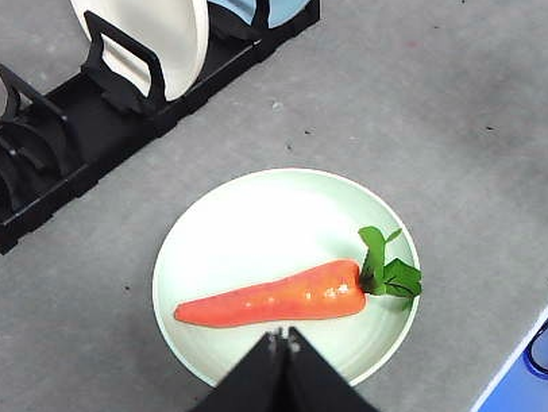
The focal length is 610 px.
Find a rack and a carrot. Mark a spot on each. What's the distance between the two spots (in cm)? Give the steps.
Rack: at (10, 172), depth ≈ 54.2 cm
Carrot: at (324, 291), depth ≈ 44.7 cm
Difference across the image ≈ 28.7 cm
Depth difference = 54.2 - 44.7 = 9.5 cm
Total distance = sqrt(difference across the image^2 + depth difference^2) = sqrt(28.7^2 + 9.5^2) = 30.2 cm
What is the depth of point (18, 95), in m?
0.58
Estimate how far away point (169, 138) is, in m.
0.58
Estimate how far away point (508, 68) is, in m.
0.60
